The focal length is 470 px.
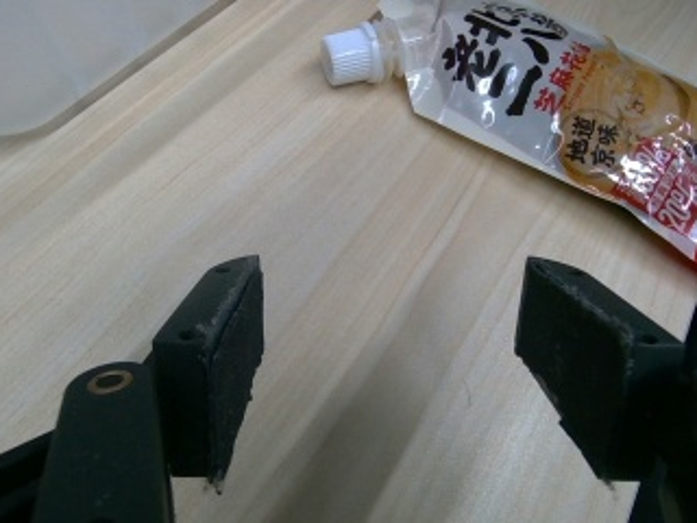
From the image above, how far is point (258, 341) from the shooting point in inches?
3.71

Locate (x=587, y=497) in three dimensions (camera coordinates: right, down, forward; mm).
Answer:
(66, 65, 129)

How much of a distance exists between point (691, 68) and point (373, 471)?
0.221 m

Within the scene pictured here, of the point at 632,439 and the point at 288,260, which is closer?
the point at 632,439

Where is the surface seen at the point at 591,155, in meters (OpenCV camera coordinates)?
(0.084, -0.037, 0.162)

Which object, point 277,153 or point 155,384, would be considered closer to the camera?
point 155,384

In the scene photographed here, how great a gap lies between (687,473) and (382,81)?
0.499 feet

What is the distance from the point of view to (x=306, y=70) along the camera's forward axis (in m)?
0.180

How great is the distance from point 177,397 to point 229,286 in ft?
0.072

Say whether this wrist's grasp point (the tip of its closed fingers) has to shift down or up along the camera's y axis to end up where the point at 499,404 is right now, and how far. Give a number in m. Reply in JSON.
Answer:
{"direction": "down", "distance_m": 0.034}

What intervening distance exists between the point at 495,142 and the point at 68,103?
14.4 centimetres

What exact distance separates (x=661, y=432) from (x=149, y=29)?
18.0cm

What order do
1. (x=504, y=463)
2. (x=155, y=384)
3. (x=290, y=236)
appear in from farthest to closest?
(x=290, y=236)
(x=504, y=463)
(x=155, y=384)

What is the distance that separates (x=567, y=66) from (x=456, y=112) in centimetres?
4.3

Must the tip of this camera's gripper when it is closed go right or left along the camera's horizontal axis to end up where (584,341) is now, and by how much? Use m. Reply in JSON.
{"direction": "right", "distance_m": 0.029}

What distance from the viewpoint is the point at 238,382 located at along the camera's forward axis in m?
0.080

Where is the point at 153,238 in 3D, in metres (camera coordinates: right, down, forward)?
(-0.059, -0.007, 0.144)

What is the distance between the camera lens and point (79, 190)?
14.8 centimetres

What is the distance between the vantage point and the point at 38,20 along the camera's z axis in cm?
12.3

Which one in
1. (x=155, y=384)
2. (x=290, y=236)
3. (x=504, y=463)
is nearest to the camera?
(x=155, y=384)

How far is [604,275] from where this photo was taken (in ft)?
0.521

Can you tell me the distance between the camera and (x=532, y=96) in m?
0.168

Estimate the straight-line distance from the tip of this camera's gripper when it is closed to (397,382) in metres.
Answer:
0.035

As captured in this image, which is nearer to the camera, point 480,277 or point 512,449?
point 512,449

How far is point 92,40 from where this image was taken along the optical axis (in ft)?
0.468

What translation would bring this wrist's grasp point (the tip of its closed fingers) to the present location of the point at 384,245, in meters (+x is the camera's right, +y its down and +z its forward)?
(0.001, -0.013, 0.040)

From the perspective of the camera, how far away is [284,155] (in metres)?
0.163
